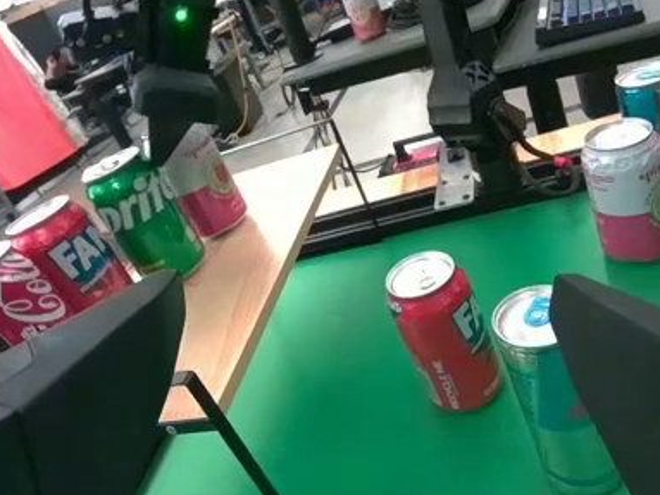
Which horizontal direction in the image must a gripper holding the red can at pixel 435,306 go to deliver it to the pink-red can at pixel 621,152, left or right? right
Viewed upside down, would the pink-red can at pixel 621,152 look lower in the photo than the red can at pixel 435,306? yes
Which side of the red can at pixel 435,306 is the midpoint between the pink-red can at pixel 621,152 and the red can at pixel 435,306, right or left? right
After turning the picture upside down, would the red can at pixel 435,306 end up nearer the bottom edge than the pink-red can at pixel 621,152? no
